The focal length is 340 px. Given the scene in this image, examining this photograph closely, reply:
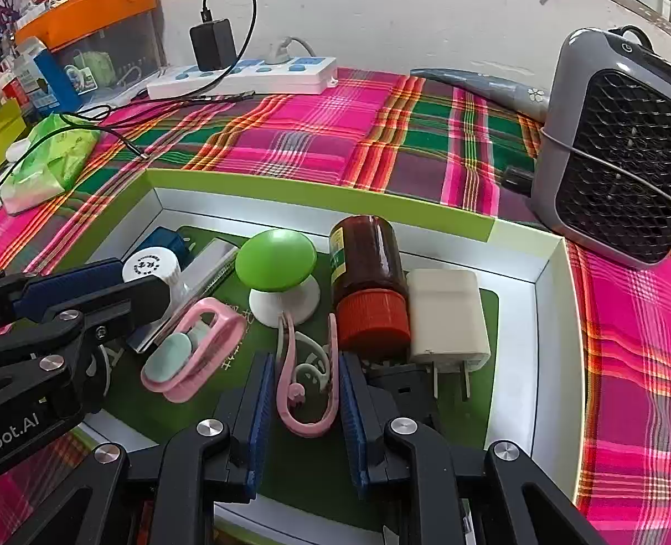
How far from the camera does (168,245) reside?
0.530ft

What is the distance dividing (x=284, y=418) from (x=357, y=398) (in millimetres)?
30

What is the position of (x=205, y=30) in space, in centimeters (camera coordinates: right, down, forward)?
(-14.7, -29.4, 31.1)

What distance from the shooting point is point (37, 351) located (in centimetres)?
6.4

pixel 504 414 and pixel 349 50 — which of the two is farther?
pixel 349 50

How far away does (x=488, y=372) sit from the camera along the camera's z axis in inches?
5.20

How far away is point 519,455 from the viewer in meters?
0.07

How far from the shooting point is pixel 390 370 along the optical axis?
11.6 cm

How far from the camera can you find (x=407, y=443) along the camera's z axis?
7.2 cm

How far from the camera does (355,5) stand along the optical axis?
0.41 m

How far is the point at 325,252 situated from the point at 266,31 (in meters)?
0.52

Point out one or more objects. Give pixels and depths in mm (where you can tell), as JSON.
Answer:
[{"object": "pink curved clip", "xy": [304, 376]}, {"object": "black charger", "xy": [212, 41], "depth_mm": 322}]

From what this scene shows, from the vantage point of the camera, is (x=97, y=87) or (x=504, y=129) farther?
(x=97, y=87)

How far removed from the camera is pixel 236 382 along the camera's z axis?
13.3cm

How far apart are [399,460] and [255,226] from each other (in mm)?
151

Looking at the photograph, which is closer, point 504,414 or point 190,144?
point 504,414

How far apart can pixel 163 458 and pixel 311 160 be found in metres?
0.21

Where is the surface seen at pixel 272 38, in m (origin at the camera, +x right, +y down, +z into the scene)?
(-0.099, -0.407, 0.483)
